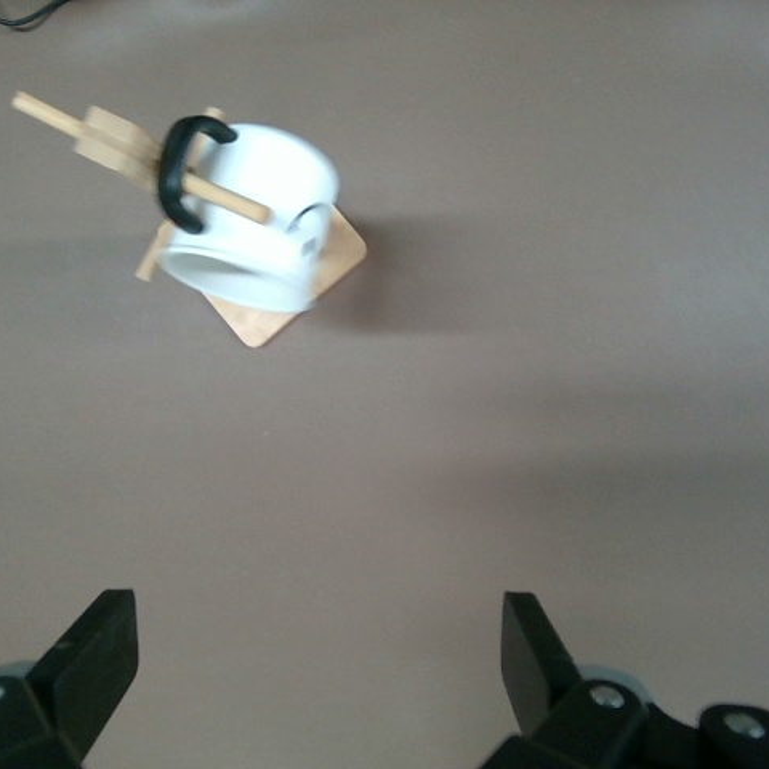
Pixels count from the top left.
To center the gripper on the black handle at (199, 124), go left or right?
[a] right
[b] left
b
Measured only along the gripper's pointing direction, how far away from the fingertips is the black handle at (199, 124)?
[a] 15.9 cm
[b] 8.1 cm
a
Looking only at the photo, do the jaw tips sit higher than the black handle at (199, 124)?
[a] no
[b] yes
a
